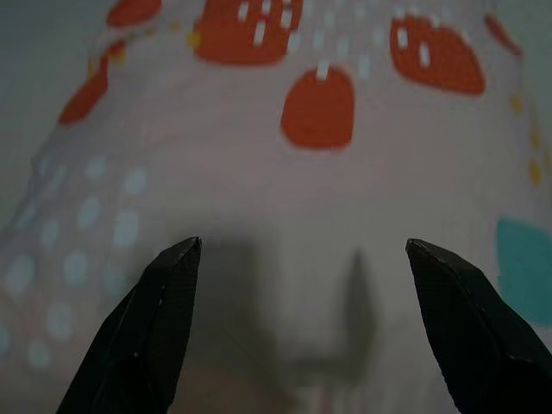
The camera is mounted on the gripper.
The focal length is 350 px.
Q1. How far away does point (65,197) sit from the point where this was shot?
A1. approximately 0.169 meters

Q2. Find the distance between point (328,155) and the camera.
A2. approximately 0.173 meters

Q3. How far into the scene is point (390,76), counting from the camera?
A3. approximately 0.199 meters

